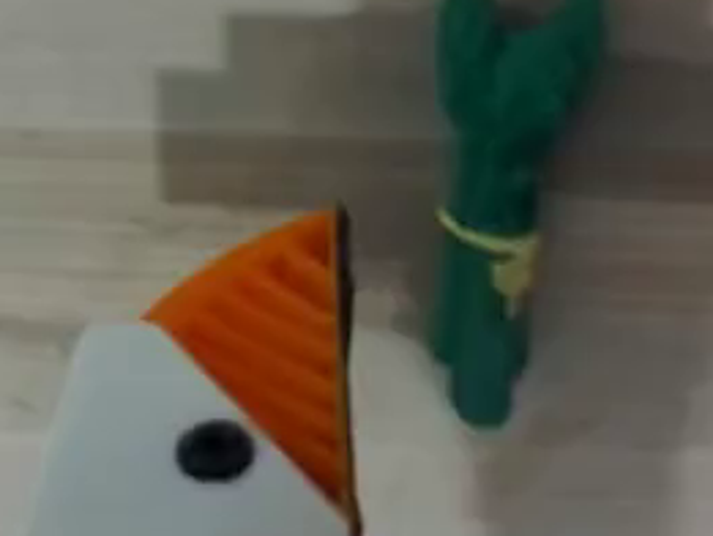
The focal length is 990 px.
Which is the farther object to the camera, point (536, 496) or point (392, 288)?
point (536, 496)

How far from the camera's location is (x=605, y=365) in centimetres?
26.2

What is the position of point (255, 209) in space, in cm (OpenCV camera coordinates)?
(-2.4, -1.4, 23.7)

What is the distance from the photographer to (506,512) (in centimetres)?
29.1

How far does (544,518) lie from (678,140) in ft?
0.40

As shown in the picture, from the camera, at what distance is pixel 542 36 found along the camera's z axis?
19.1cm

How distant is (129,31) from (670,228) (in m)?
0.13

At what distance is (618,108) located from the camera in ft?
0.73

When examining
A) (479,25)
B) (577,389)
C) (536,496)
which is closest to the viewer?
(479,25)

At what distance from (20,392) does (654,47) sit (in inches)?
7.20

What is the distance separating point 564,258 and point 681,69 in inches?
2.09

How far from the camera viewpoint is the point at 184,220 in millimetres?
239

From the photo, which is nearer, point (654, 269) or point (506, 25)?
point (506, 25)

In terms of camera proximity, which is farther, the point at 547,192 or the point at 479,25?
the point at 547,192

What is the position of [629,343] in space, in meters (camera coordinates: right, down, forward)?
(0.070, 0.019, 0.258)

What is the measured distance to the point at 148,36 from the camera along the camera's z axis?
21.4 cm

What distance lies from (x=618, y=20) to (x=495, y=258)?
0.188 feet

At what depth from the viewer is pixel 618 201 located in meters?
0.23

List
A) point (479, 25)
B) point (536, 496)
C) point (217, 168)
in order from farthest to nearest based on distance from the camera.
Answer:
point (536, 496) > point (217, 168) > point (479, 25)

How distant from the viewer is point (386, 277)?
24.8 cm

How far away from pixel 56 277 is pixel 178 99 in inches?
2.35

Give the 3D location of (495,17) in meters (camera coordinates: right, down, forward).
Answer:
(0.028, -0.050, 0.199)

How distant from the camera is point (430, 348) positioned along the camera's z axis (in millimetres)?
259
